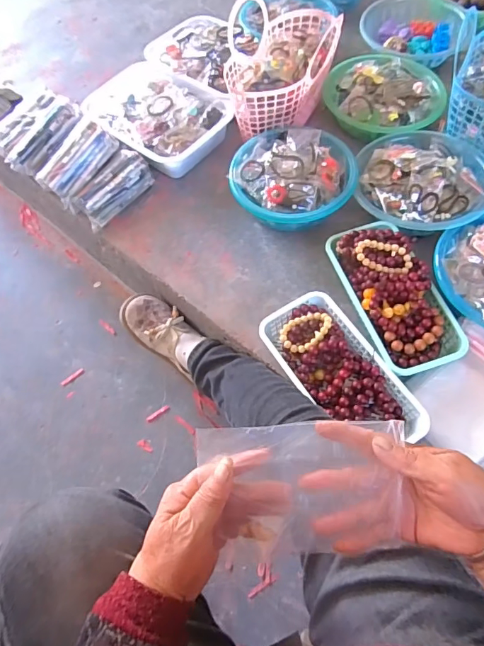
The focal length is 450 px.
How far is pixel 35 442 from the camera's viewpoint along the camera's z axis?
86.6 cm

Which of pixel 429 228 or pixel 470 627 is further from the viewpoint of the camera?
pixel 429 228

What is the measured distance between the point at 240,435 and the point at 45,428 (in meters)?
0.649

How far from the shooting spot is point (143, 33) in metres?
1.157

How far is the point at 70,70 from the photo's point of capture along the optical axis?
110.1 centimetres

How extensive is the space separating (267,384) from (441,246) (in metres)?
0.359

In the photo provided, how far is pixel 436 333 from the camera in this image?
675 millimetres

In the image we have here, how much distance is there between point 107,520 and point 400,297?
511mm

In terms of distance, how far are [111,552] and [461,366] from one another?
54.7 centimetres

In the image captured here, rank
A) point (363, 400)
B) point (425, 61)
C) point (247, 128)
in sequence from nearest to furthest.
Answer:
point (363, 400), point (247, 128), point (425, 61)

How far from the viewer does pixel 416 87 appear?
886 millimetres

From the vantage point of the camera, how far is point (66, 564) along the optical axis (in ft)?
1.219

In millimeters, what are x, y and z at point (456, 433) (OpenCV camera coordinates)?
(303, 156, 639)

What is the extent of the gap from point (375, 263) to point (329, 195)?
0.172 metres

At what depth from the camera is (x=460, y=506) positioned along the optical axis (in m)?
0.322

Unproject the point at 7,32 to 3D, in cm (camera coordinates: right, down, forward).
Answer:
(-61.6, -76.1, 118.7)

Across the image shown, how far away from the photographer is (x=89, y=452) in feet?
2.800

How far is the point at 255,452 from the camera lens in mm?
364

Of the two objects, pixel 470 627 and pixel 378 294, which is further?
pixel 378 294

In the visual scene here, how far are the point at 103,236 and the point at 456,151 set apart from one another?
0.676 metres

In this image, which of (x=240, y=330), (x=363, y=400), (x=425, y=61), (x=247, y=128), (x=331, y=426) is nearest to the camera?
(x=331, y=426)

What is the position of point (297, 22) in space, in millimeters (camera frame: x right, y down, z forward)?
(112, -605, 911)

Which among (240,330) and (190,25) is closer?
(240,330)
